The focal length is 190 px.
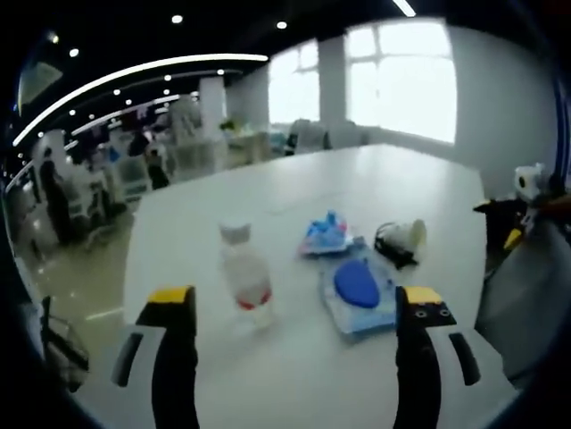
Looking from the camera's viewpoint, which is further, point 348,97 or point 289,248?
point 348,97

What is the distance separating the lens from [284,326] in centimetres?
24.5

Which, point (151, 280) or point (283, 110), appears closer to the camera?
point (151, 280)

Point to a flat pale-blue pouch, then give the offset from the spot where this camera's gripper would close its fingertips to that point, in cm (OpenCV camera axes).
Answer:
(359,288), offset (11.4, 8.0, 16.4)

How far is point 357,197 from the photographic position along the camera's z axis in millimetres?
645

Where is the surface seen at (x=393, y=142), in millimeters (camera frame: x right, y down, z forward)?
(1442, -983, 2347)

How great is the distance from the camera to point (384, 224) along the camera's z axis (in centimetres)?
41.9

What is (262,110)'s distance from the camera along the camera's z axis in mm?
4578

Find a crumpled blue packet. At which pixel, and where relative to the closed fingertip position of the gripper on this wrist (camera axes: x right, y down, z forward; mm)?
(325, 234), offset (63, -5, 230)

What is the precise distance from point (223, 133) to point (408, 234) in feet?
11.67

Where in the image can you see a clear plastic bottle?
[245, 275]

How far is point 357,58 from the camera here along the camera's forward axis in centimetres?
215.0

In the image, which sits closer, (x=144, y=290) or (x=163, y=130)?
(x=144, y=290)

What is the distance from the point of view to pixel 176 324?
63mm

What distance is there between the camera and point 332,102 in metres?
2.88

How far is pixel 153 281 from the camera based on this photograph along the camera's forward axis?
0.30 meters

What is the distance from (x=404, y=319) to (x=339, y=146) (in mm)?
1691

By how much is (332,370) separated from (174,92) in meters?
6.47

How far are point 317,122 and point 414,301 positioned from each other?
2.89 metres

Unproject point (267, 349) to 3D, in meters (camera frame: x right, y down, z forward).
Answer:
(-0.036, 0.192, 0.208)
